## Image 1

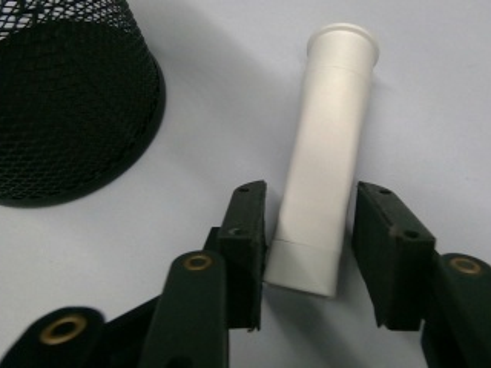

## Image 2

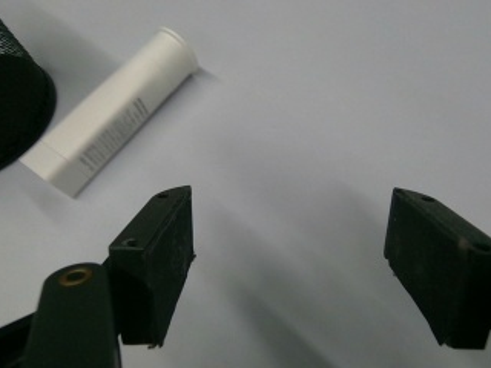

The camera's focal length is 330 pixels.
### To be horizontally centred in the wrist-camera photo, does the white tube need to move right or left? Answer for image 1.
left

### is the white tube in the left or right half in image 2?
left

